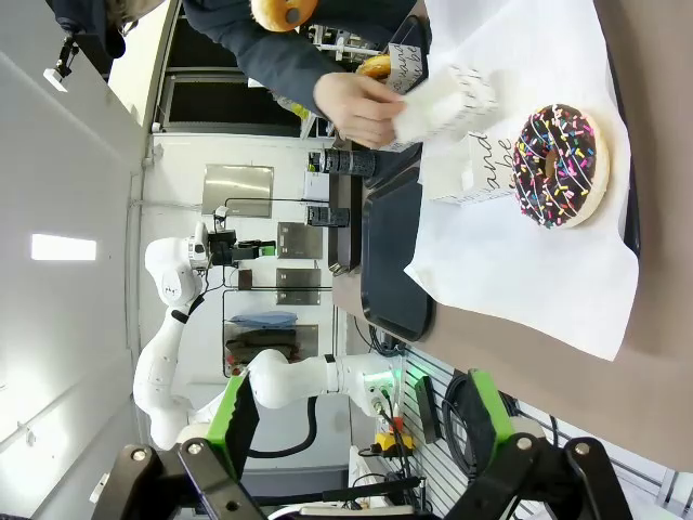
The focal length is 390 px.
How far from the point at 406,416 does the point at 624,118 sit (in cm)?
75.2

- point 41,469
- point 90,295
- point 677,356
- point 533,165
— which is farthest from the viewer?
point 90,295

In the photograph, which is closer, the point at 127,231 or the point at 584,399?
the point at 584,399

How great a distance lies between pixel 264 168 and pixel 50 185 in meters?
1.987

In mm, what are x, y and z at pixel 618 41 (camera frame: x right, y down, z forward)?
(201, -166, 197)

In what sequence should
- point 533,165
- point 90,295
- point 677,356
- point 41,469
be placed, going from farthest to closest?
point 90,295 → point 41,469 → point 533,165 → point 677,356

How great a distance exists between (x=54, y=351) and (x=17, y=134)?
4.721 ft

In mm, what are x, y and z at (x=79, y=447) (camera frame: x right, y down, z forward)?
(-1946, 1308, 2283)

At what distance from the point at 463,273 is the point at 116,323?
3.425m

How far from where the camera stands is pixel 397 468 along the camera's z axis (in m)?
0.842

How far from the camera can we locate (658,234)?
19.4cm

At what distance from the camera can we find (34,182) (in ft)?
6.253

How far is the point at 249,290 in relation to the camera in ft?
11.731

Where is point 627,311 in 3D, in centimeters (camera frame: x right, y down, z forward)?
(17.8, 2.4, 20.0)

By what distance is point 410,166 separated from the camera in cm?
58.9

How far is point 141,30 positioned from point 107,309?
268.4 centimetres

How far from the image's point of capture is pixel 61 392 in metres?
2.172

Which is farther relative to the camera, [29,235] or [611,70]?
[29,235]

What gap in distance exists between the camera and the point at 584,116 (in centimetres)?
20.1

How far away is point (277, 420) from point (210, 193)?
2.219m

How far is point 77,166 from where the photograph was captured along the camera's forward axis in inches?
93.78

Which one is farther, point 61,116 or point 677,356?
point 61,116

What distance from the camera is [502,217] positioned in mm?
338
